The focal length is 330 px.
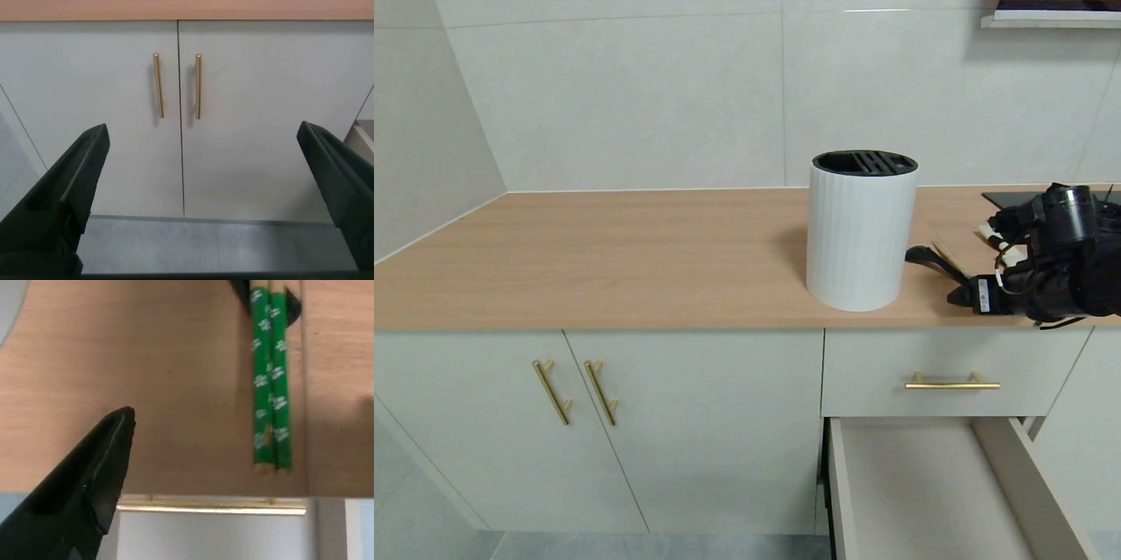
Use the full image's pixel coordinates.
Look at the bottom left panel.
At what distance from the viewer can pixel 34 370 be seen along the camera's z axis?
0.18 meters

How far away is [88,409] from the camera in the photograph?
17.3 centimetres

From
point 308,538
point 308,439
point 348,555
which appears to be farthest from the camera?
point 308,538

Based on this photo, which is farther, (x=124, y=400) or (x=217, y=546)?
(x=217, y=546)

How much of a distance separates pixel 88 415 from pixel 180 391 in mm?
48

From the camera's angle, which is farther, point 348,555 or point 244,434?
point 348,555

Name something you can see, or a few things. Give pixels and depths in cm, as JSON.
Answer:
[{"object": "chopsticks", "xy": [270, 377], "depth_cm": 15.1}, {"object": "desk", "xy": [118, 377], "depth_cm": 17.6}]

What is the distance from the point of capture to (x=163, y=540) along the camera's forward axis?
53.2 cm

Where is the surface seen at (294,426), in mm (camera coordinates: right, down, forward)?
(53, 3, 154)

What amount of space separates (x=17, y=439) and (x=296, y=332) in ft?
0.50

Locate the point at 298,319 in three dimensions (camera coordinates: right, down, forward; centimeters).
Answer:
(6.1, -5.5, 17.1)

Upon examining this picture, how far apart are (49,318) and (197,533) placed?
42.7cm

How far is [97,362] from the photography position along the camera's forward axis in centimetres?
18.0

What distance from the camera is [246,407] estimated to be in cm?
16.4

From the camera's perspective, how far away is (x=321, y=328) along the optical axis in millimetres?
169

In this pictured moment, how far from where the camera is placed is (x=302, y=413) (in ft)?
0.51

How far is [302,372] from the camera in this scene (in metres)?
0.16

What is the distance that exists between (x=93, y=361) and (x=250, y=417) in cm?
8.7
